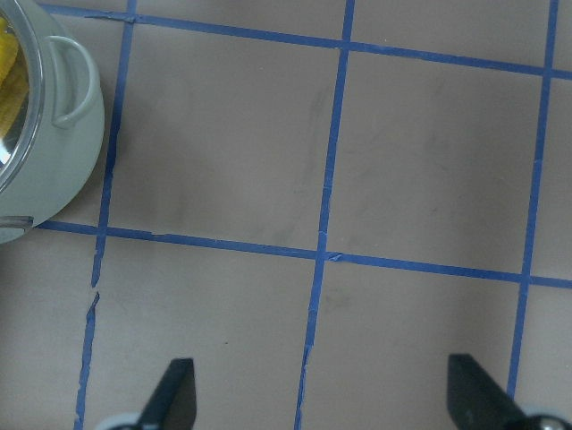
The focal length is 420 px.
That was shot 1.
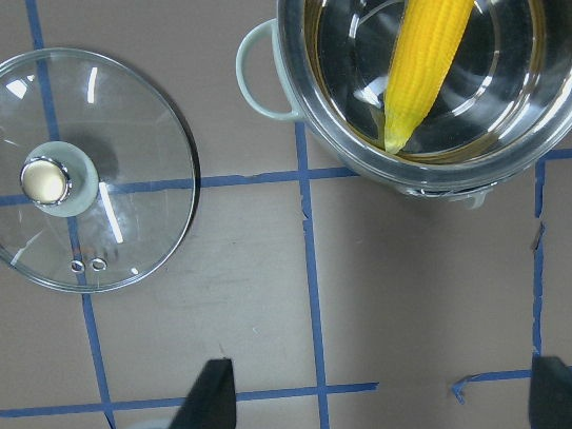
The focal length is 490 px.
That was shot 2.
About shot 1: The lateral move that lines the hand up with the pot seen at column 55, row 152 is 8.4 inches left.
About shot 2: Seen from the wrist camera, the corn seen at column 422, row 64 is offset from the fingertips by 1.7 inches right.
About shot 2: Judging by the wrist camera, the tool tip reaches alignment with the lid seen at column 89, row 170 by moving up.
